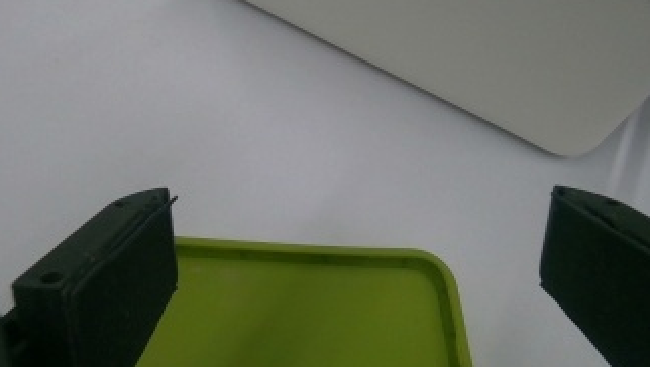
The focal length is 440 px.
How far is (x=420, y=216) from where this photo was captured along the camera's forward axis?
199 millimetres

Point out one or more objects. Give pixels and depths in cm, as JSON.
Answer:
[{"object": "case", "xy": [289, 341], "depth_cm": 15.8}]

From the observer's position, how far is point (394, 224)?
0.195m

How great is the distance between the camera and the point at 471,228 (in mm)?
198

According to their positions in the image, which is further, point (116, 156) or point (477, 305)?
point (116, 156)

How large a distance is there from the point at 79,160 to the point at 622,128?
0.941 ft

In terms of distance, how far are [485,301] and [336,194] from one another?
7.7 cm

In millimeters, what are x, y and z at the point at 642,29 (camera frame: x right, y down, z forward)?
(119, -58, 165)

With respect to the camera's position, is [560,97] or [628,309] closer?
[628,309]

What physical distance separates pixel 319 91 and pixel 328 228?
0.087 meters

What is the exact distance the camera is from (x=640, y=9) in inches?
6.35

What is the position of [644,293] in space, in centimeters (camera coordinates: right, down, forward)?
(5.2, 1.8, 7.2)

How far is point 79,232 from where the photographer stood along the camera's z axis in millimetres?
74

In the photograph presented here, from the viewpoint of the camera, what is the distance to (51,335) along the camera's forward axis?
0.059 metres

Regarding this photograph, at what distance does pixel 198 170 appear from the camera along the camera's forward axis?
0.660 feet

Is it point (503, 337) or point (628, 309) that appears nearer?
point (628, 309)

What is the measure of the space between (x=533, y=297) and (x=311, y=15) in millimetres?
185

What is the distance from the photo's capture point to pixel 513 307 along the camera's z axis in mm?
178
